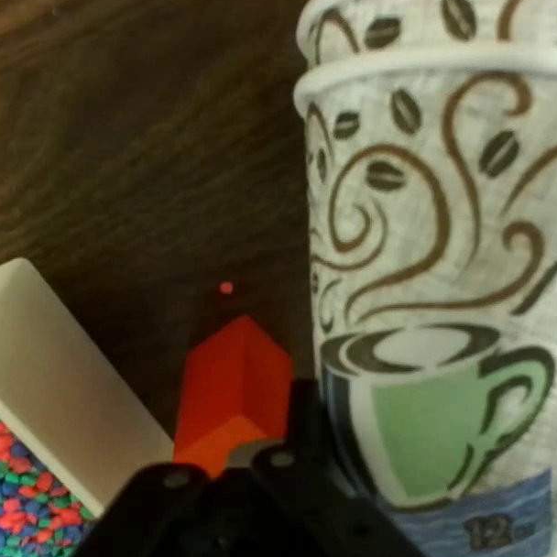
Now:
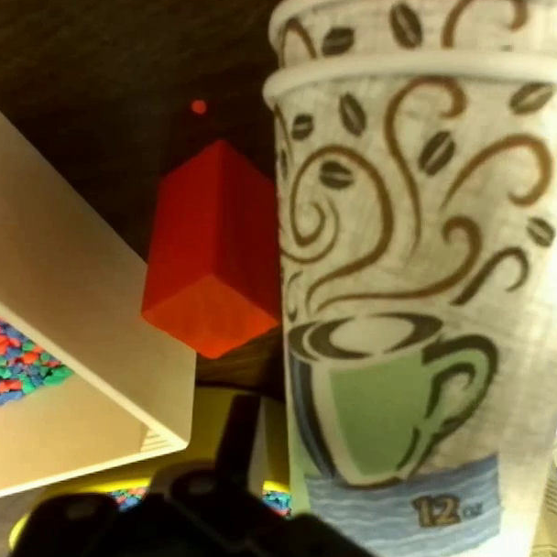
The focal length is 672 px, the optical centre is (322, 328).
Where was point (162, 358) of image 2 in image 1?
hidden
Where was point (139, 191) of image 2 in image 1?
[167, 365]
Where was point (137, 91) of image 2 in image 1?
[175, 276]
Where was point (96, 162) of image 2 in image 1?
[132, 339]
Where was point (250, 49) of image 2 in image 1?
[270, 241]
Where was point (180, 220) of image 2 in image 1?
[209, 379]
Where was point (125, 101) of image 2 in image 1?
[163, 284]
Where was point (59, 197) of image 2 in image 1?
[97, 368]
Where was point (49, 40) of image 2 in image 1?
[107, 236]
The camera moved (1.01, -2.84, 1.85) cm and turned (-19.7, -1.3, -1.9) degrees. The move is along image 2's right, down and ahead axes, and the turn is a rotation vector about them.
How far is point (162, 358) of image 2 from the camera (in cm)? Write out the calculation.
Match in image 1: hidden, so can't triangulate
Estimated depth ≈ 23.9 cm
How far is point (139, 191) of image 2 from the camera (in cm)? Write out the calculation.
Match in image 1: (167, 365)
Lens distortion: small
Corrected for the turn = (167, 365) rotated by (19.7, 1.3, 1.9) degrees = (180, 124)
Shift in y = 124 - 191 = -67 px
Pixels from centre = 124 - 328 = -204 px
Depth = (focal length · move down - pixels from centre · move ahead) / shift = (672 · (-2.84) - (-204) · 1.85) / (-67) = (-1908.48 - (-377.4)) / (-67) = -1531.08 / (-67) = 22.9 cm
